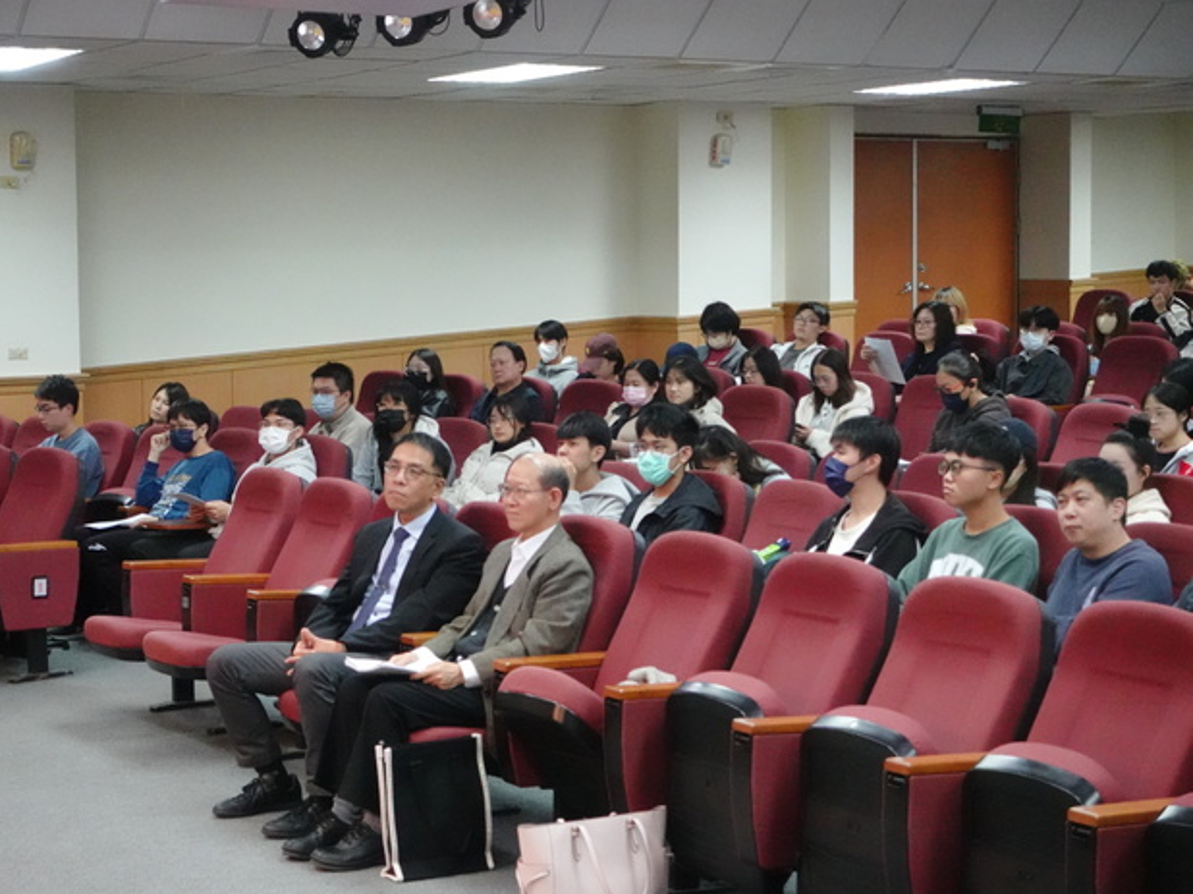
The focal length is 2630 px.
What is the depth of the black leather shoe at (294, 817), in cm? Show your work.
Opposite edges: (266, 838), (332, 799)
True size parallel to the image plane ≈ 23.2 cm
Apparent size = √((332 - 266)² + (838 - 799)²) = 77 px
Distance = focal length · true size / apparent size = 2630 · 23.2 / 77 = 792.4 cm
